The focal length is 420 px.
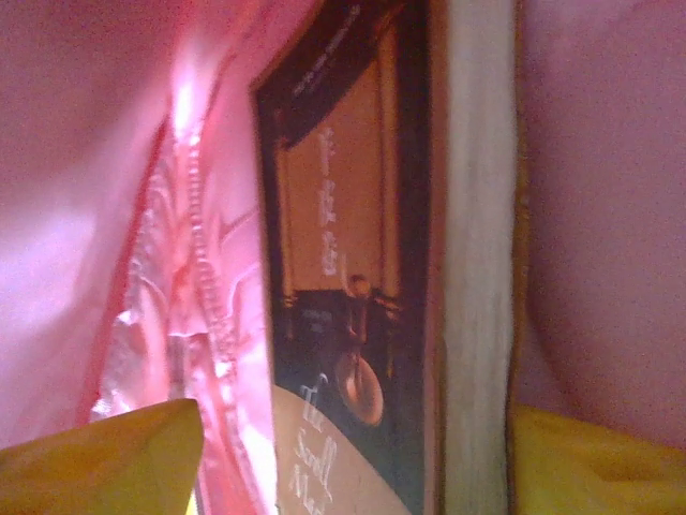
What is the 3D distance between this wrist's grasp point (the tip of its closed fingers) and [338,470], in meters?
0.026

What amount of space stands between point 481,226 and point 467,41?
33 mm

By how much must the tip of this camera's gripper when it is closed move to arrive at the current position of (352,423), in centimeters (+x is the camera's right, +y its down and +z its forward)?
(0.2, 0.4, 1.1)

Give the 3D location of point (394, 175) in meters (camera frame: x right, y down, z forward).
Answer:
(0.010, -0.017, 0.085)

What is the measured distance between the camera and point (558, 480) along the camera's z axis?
0.214 feet

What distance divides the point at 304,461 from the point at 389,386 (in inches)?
2.10

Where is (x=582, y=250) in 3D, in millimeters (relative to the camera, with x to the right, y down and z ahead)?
(46, -2, 81)

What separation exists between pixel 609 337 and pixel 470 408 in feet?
0.096

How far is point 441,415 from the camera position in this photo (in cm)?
7.6

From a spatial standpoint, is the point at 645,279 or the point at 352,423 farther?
the point at 352,423

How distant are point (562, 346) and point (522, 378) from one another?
1.1 centimetres

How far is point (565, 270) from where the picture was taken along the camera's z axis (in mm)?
82

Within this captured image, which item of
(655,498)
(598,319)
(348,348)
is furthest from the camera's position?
(348,348)

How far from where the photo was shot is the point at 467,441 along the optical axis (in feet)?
0.253

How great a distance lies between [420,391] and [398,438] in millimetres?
14

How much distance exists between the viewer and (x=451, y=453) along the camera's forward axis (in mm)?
76

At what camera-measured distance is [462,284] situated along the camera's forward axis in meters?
0.076

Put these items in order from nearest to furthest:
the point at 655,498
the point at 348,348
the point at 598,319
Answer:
the point at 655,498 < the point at 598,319 < the point at 348,348

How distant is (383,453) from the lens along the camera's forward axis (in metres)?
0.093

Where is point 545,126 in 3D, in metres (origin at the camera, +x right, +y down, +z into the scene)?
(0.042, -0.028, 0.087)

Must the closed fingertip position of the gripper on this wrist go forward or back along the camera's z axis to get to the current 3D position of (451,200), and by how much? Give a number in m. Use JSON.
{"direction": "back", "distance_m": 0.019}

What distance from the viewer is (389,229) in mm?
88

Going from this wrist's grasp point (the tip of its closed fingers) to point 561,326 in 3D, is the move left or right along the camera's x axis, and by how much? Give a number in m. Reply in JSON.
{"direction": "right", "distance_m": 0.042}

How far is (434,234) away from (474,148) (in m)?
0.017

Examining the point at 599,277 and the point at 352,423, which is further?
the point at 352,423

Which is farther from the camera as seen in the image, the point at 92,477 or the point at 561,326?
the point at 561,326

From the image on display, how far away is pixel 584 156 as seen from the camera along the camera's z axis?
8.2cm
